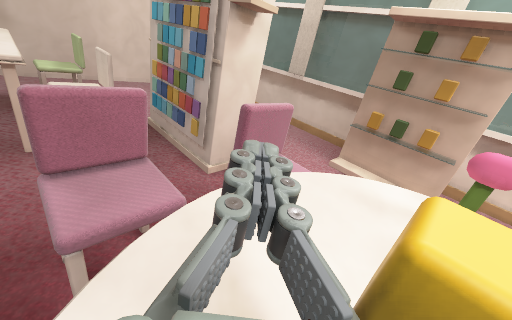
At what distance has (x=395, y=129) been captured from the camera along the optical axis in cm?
234.3

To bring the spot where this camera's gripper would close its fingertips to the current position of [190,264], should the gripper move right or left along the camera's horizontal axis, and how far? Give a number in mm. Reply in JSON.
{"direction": "left", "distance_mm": 20}

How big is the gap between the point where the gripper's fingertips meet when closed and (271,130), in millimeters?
1213

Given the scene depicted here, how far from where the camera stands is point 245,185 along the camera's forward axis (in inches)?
4.19

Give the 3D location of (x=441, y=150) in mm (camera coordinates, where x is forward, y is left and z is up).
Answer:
(2192, -1809, 93)

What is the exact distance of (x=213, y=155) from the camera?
2.05 m

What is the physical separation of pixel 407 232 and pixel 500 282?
0.02 metres

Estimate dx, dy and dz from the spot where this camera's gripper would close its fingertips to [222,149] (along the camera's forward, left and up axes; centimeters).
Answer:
(194.6, 31.4, 10.2)

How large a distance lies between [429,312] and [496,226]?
1.82 inches

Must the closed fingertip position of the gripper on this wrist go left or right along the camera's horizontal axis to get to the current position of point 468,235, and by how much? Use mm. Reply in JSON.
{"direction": "right", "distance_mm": 66}

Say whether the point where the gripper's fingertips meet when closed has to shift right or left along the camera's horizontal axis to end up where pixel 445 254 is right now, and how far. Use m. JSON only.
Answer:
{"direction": "right", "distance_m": 0.050}

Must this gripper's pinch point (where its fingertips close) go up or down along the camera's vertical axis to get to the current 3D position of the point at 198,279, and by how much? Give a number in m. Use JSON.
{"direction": "down", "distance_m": 0.028}

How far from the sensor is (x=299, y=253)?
8.0 cm

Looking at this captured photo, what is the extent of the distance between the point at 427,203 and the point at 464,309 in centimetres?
4.2

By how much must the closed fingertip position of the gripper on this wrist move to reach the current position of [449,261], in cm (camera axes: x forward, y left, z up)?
(-8.9, -5.0, -2.3)

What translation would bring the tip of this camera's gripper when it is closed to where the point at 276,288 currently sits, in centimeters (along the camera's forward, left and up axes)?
(24.9, -3.5, -22.3)

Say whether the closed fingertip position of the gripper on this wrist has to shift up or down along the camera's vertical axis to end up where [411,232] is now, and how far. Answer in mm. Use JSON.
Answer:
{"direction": "down", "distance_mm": 19}

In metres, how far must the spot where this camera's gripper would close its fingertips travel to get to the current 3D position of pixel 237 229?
0.07

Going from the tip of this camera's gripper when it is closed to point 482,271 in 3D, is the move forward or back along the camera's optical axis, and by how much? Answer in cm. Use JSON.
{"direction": "back", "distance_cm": 9.1}

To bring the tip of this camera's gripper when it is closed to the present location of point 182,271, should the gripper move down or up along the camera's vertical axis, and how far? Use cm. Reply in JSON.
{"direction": "down", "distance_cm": 2.9}
